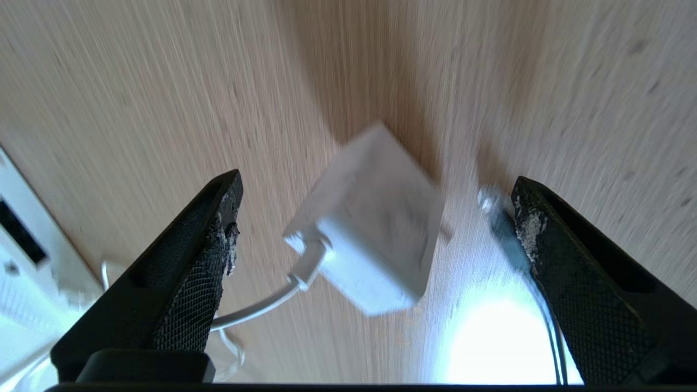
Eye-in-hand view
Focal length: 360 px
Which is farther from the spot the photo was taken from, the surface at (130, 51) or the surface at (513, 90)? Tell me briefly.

Probably the surface at (130, 51).

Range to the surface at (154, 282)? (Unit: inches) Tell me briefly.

Close to 2.9 in.

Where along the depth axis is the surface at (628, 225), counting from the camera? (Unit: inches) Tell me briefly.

Roughly 5.6 in from the viewpoint.

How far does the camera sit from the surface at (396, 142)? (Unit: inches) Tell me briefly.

Estimated at 5.6 in.

